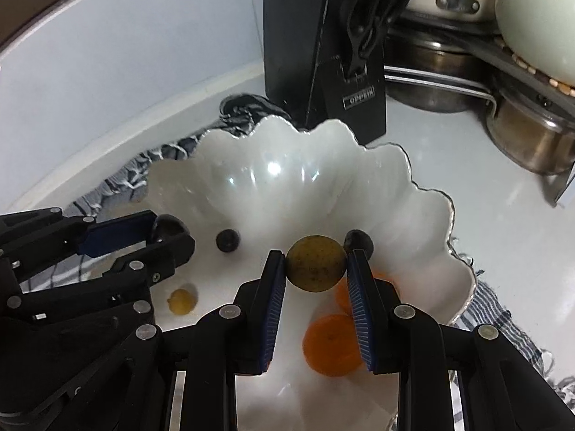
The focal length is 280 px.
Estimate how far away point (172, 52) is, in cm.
30.3
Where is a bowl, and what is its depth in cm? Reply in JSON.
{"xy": [279, 183], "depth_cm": 26.9}
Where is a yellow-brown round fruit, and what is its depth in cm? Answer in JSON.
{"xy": [315, 260], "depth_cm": 11.4}
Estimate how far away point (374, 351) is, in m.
0.063
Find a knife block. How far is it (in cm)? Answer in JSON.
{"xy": [305, 38], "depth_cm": 22.2}
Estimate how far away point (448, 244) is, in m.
0.180
